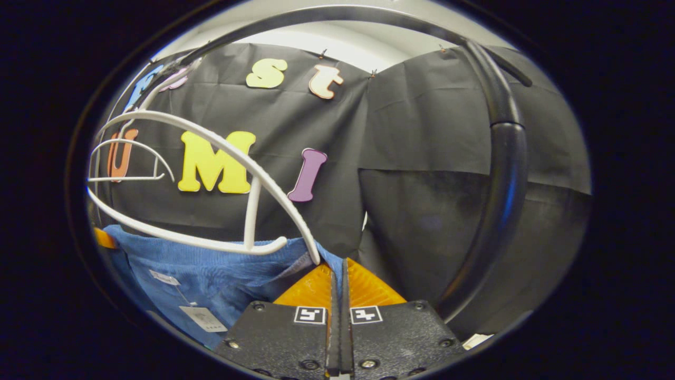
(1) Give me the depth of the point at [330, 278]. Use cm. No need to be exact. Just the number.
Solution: 10
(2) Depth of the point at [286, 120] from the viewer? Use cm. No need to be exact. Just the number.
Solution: 63
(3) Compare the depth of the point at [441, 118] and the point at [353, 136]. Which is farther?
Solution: point at [353, 136]
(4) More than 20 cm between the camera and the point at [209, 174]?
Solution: yes
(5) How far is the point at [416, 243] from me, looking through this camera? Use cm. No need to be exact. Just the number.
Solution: 57
